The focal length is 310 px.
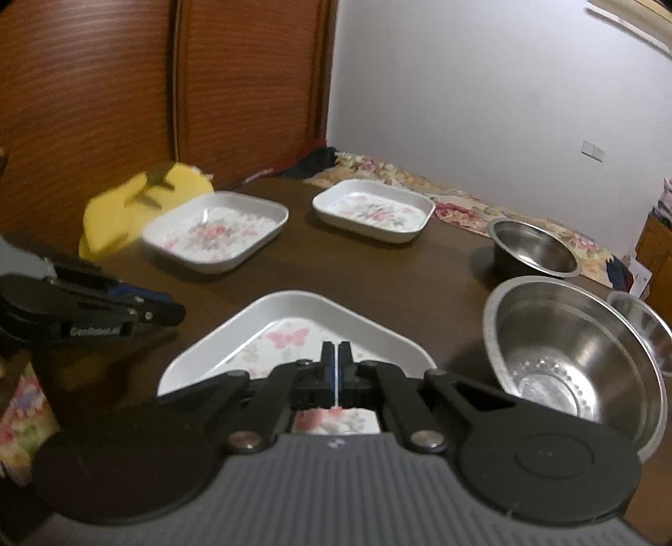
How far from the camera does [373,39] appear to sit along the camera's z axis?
168.7 centimetres

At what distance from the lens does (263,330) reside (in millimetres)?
225

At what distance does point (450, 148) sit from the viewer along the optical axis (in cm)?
185.9

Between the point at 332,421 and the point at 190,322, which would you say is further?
the point at 190,322

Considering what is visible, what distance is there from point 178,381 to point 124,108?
0.773 m

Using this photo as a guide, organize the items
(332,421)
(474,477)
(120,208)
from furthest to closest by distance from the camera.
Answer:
(120,208), (332,421), (474,477)

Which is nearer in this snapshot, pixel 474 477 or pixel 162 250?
pixel 474 477

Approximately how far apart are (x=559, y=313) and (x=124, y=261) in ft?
1.425

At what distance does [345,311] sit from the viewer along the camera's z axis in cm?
22.0

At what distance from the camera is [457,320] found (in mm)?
260

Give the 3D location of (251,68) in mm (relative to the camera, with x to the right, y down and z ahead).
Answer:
(-289, -697, 843)

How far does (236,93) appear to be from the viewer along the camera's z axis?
0.846 m

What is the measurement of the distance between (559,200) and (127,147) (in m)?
2.247

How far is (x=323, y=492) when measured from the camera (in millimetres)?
43

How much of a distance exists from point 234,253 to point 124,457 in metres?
0.279

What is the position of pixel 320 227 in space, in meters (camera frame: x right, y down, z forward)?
(-0.022, -0.061, 0.380)

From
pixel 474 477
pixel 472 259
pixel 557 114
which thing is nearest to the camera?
pixel 474 477

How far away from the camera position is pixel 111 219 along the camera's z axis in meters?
0.538

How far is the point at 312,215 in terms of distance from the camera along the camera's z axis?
40.5cm

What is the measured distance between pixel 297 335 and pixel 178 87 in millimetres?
810

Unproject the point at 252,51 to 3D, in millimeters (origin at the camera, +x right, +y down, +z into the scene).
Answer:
(-284, -748, 806)

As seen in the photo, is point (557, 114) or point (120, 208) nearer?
point (120, 208)

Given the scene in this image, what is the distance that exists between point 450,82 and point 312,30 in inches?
42.39
